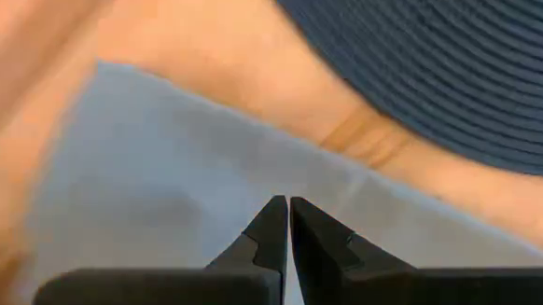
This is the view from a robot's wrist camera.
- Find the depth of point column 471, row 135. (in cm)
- Roughly 15.4 centimetres from the viewpoint.
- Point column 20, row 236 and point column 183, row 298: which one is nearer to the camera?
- Pretty sure it's point column 183, row 298.
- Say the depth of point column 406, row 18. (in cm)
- 13.9 centimetres.
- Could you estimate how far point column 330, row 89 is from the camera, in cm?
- Approximately 14.3 centimetres.
